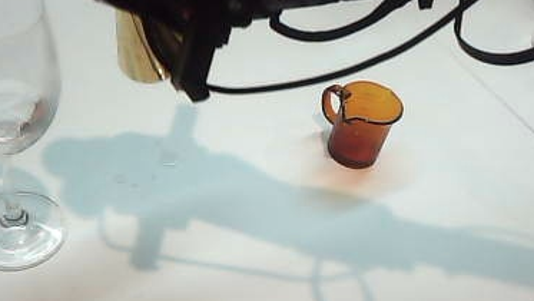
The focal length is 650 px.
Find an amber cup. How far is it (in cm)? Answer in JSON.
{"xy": [365, 115], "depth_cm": 57.6}
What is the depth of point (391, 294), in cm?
52.4
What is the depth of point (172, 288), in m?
0.492
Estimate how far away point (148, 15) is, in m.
0.388
